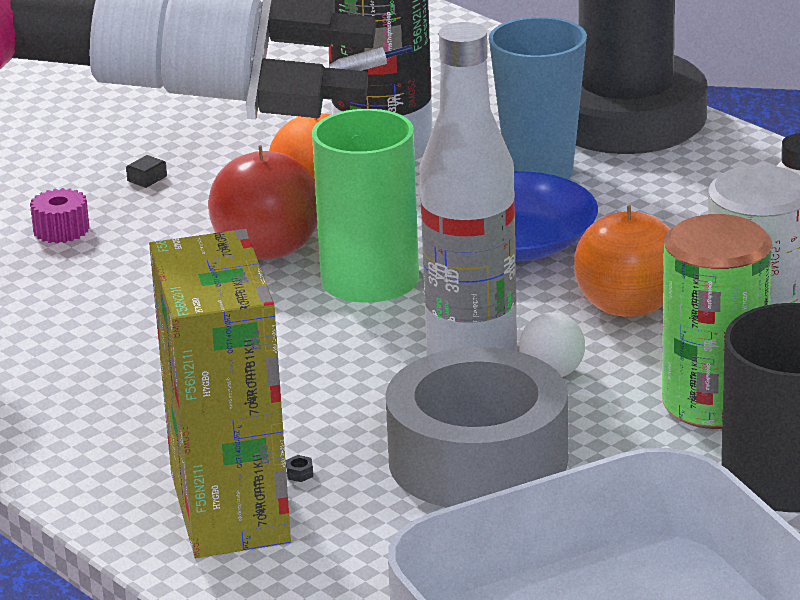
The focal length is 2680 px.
the depth at the ball @ (x=554, y=341)?
(A) 1.72 metres
(B) 2.85 metres
A
Along the optical axis, what's the offset from the box @ (x=221, y=392) to the surface at (x=131, y=292)?
(A) 0.33 metres
(B) 0.64 metres
A
Please estimate how far the ball @ (x=554, y=341) lies from the surface at (x=427, y=127).
(A) 0.50 metres
(B) 0.35 metres
(C) 0.18 metres
(D) 0.25 metres
B
